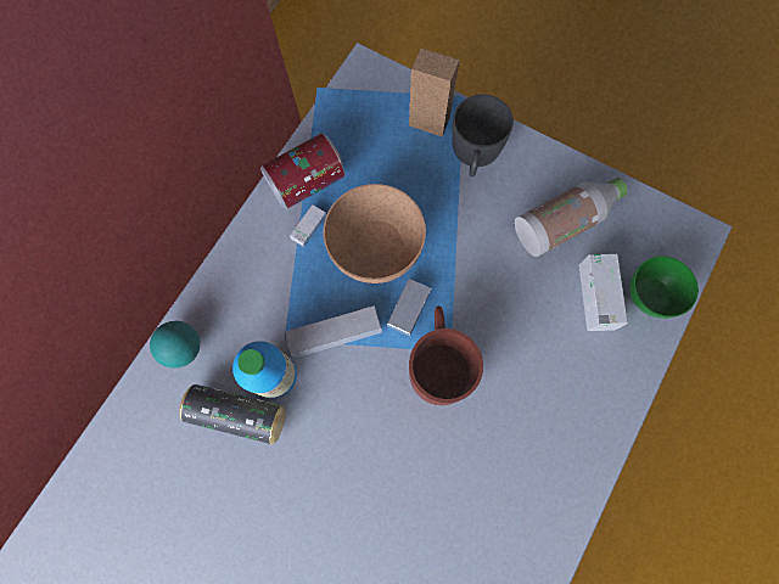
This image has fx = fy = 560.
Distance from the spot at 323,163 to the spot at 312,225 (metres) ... 0.095
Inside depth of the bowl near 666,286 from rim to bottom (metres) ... 0.047
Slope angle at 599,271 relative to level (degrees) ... 1
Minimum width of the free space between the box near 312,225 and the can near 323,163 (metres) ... 0.012
